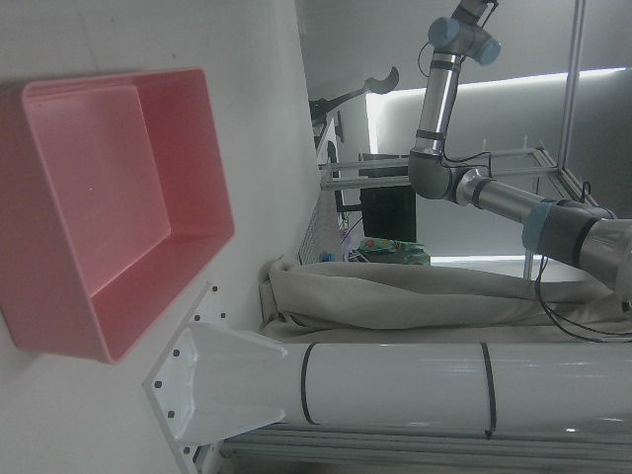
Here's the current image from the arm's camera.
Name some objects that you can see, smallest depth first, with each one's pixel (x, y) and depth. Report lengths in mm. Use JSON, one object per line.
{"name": "pink plastic bin", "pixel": [114, 197], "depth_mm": 570}
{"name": "beige fabric sheet", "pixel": [339, 302], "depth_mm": 1046}

